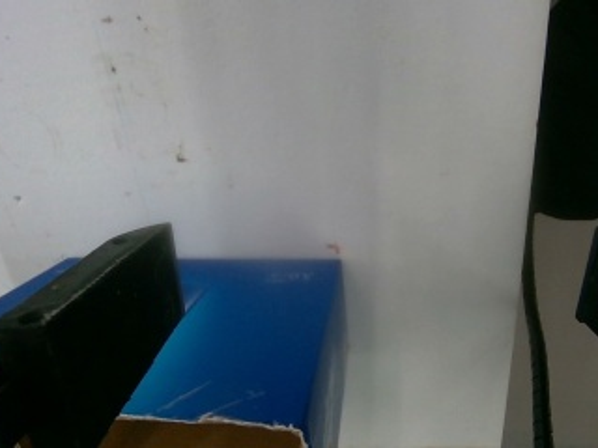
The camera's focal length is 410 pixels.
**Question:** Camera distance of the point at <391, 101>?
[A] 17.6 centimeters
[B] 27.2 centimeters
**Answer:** B

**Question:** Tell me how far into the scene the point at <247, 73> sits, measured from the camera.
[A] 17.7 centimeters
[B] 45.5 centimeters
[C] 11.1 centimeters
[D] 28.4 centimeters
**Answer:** D

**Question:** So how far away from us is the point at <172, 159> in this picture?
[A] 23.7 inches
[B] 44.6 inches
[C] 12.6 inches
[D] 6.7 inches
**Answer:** C

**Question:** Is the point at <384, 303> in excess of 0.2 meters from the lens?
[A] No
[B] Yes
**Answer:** B

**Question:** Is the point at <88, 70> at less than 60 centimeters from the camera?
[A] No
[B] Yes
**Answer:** B

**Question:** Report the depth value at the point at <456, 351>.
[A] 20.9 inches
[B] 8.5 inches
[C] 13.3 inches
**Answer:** C

